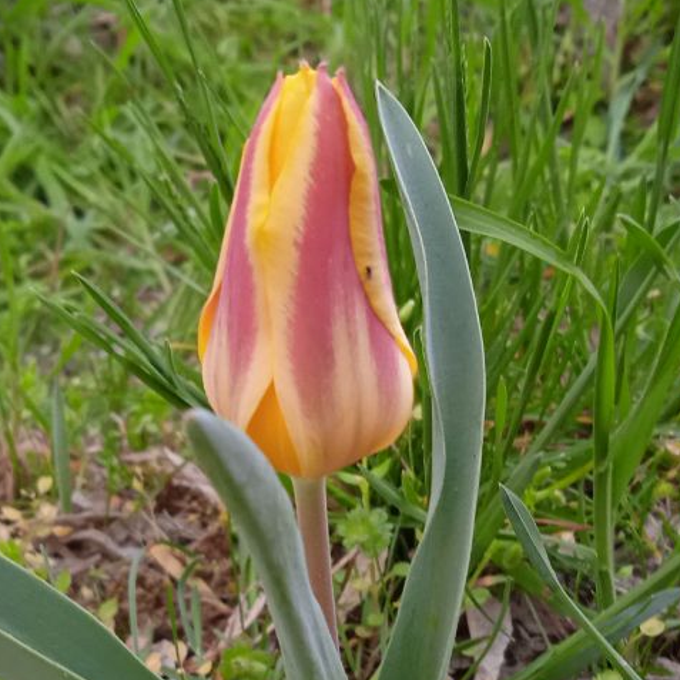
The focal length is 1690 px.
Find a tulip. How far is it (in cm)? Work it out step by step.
Location: (310, 290)
Endpoints: (301, 67), (312, 476)
Apparent size = sqrt((312 - 301)^2 + (476 - 67)^2) = 409 px
Actual size: about 5.0 cm
Depth = focal length * actual size / apparent size = 1690 * 5.0 / 409 = 20.7 cm
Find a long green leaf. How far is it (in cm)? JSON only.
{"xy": [449, 509], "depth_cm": 22.3}
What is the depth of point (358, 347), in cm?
20.8
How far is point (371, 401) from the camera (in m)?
0.211
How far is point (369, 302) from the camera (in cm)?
20.9
